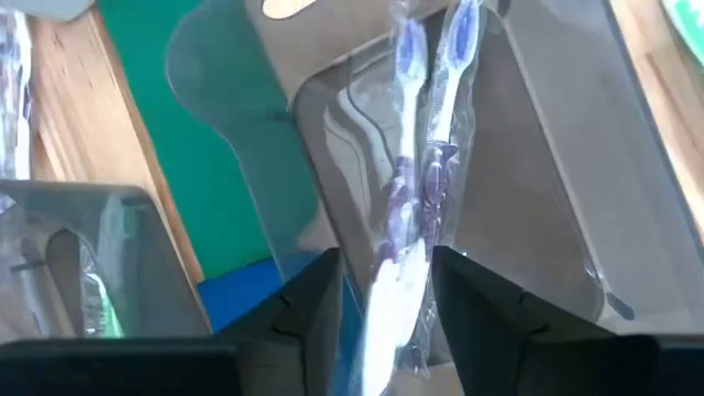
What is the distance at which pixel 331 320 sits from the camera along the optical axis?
3.35 inches

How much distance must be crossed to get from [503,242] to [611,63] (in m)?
0.10

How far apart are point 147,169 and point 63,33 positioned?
124 mm

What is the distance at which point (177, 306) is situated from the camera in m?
0.25

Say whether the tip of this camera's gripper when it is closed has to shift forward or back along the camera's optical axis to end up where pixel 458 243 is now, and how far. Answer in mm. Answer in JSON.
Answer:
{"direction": "forward", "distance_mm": 80}

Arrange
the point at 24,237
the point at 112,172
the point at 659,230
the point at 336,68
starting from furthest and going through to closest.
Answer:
the point at 24,237, the point at 112,172, the point at 336,68, the point at 659,230

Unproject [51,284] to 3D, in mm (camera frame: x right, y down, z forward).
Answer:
(-246, 69, 283)

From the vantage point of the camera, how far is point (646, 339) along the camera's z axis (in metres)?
0.04

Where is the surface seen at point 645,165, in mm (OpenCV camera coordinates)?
(132, -15, 162)

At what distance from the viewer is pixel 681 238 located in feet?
0.53

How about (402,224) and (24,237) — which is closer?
(402,224)

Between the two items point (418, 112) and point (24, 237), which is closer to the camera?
point (418, 112)

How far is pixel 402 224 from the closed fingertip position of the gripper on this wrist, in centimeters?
5.7

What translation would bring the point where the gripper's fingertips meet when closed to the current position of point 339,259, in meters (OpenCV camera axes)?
(-0.016, -0.002, -0.010)

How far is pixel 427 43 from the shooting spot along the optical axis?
0.18 m

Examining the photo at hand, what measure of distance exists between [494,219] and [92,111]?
0.929 ft

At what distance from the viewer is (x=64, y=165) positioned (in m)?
0.27

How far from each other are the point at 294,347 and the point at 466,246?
0.15m

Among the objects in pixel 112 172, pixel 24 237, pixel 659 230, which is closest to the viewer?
pixel 659 230

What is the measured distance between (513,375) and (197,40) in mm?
154

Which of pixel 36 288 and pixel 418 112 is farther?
pixel 36 288

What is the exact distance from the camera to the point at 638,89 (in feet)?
0.53

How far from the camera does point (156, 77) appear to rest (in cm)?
23.8

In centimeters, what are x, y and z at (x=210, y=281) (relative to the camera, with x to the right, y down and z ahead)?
(-9.8, 5.5, 23.6)

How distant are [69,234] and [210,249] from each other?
0.13m

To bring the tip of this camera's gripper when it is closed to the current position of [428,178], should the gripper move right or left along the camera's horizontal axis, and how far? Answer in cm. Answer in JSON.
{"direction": "right", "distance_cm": 2.4}

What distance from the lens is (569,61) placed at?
0.17 meters
